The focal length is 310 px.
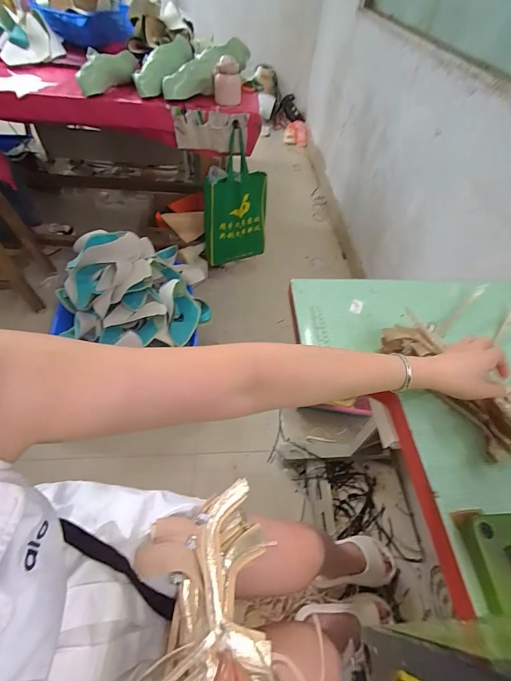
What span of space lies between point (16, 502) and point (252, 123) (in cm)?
130.7

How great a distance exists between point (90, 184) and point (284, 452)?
6.309 feet

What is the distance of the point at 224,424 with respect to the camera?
1.156 m

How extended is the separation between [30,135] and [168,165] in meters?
0.932

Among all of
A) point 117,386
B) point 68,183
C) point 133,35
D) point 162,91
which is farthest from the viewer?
point 68,183

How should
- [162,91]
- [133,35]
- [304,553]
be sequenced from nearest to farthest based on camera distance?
1. [304,553]
2. [162,91]
3. [133,35]

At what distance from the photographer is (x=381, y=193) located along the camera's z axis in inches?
56.48

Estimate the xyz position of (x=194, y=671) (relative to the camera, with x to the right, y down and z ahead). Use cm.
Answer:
(-7.1, 39.2, 40.0)

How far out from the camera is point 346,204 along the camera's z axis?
1.758 meters

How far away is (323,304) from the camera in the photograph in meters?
0.558

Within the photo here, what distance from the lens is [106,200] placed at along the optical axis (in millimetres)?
2033

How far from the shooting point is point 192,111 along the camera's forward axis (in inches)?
42.76

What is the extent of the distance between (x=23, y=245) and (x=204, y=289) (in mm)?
828

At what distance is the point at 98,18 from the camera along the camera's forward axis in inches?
52.65

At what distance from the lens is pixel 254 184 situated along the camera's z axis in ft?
4.220

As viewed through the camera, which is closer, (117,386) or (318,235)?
(117,386)

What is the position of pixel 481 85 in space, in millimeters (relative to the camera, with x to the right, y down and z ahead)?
(657, -742, 837)

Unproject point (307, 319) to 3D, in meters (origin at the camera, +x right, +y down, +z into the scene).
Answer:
(0.094, -0.038, 0.545)

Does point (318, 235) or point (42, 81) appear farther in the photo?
point (318, 235)

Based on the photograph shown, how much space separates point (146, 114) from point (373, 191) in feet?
3.483

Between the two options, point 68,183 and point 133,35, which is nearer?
point 133,35

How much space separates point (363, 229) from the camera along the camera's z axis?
64.16 inches

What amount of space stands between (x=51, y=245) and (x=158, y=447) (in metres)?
1.155
